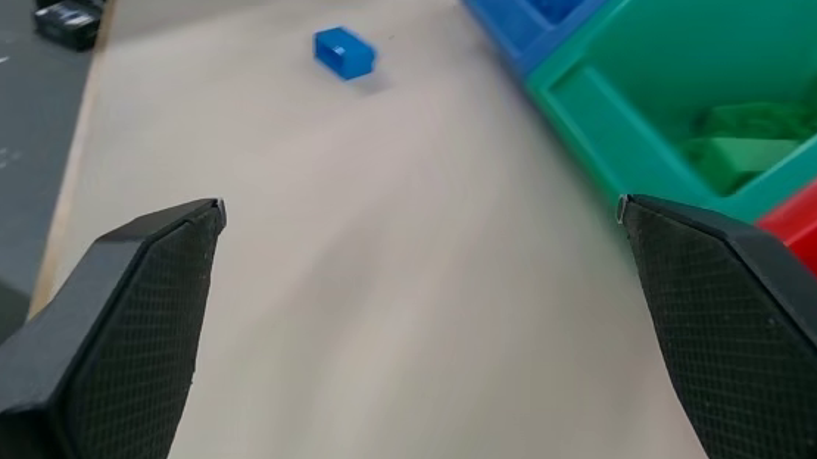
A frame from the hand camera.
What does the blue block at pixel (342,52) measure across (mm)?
22
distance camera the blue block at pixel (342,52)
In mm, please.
304
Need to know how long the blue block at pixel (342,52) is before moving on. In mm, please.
36
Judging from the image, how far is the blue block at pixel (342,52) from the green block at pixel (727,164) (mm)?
187
